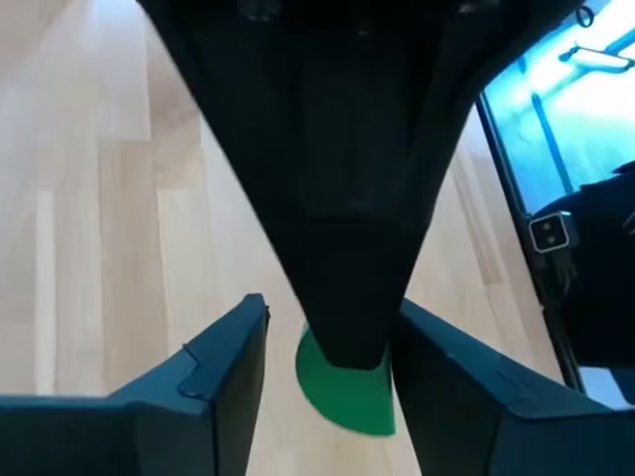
Compared with point <155, 140>, is the small green block at <341, 394> farther from the camera? Reply YES or NO. NO
Compared with point <281, 369>, is point <363, 426> farther from the camera? Reply YES or NO. NO
Compared with point <515, 292>, is point <167, 192> farther from the camera? Reply YES or NO. NO
So how far away from us is point <44, 201> in this picture? Answer in millimetres. Reply in plain English. It's roughly 339 mm from the lens.
How far is it from point <44, 201> over to the small green block at <341, 394>? Answer in millimetres. Reply in plain English. About 337 mm.
How far away from the viewer does point <271, 364> sit? Answer in millimetres. Reply in plain English. That's 381 mm.
